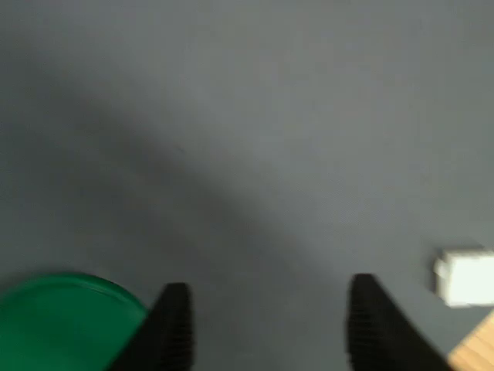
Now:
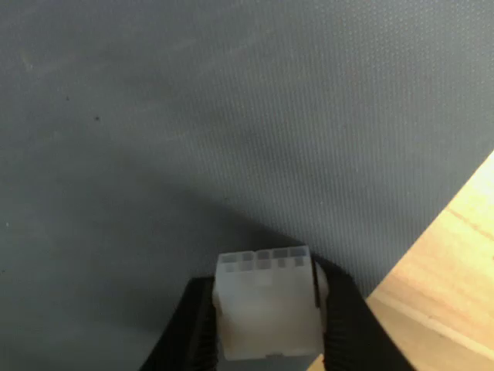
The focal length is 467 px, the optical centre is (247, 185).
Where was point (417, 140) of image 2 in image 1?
out of view
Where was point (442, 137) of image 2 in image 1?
out of view
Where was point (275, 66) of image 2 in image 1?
out of view
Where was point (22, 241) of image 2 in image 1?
[364, 238]
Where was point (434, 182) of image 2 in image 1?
out of view
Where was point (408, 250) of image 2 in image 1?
out of view
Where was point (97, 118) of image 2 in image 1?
[428, 180]
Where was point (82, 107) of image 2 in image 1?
[423, 173]
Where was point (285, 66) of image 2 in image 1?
out of view
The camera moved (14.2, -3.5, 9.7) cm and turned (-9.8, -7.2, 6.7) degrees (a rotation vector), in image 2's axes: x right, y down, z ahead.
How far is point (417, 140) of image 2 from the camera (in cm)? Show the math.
Match in image 1: out of view, so can't triangulate
Depth by eye ≈ 10.6 cm
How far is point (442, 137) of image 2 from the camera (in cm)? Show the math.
Match in image 1: out of view, so can't triangulate
Depth by eye ≈ 10.6 cm
